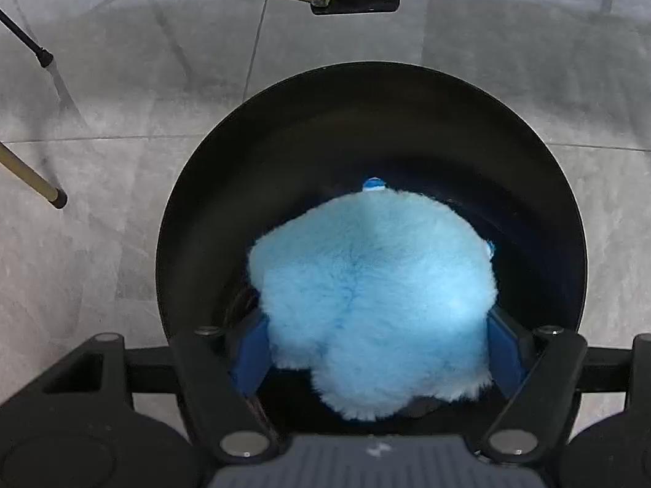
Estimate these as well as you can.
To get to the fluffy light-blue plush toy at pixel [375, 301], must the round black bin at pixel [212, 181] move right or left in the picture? right
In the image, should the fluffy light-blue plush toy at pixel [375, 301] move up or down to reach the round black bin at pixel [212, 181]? up
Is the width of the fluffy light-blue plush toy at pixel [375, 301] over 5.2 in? no
